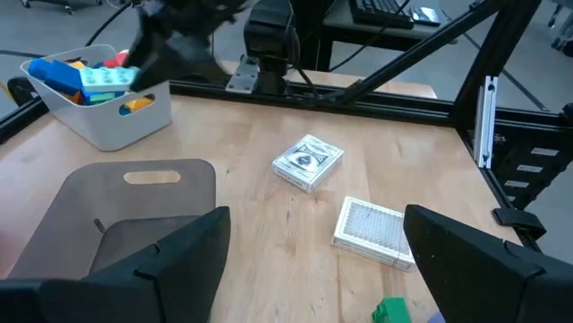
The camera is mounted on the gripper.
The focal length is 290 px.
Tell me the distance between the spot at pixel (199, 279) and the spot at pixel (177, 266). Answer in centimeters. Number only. 1.4
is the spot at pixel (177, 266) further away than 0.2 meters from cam No.
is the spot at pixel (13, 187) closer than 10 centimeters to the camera No.
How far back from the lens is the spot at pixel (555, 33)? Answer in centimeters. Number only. 383.3
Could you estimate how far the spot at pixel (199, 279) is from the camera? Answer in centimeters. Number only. 7.9
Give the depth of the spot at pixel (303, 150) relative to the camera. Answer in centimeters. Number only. 42.9
